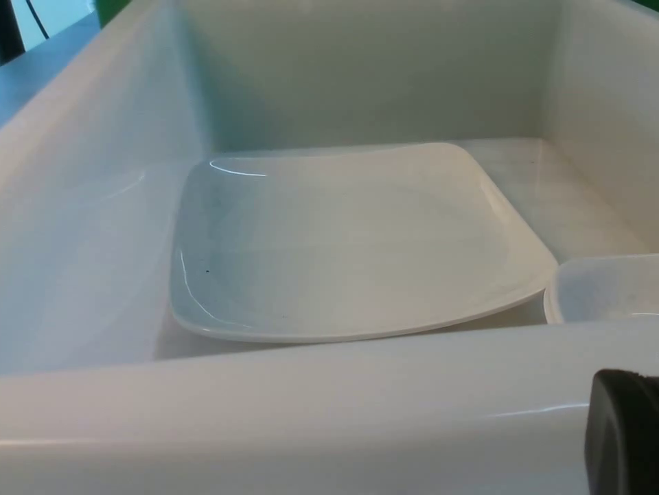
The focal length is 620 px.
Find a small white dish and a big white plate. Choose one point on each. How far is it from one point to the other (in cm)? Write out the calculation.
Small white dish: at (614, 287), depth ~ 35.9 cm
Big white plate: at (348, 246), depth ~ 43.8 cm
Gap across the image ~ 16.3 cm
Depth gap = 43.8 - 35.9 = 7.9 cm
Total distance = sqrt(gap across the image**2 + depth gap**2) = sqrt(16.3**2 + 7.9**2) = 18.1 cm
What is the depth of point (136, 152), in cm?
37.8
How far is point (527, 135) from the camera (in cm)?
62.2
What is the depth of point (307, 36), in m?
0.535
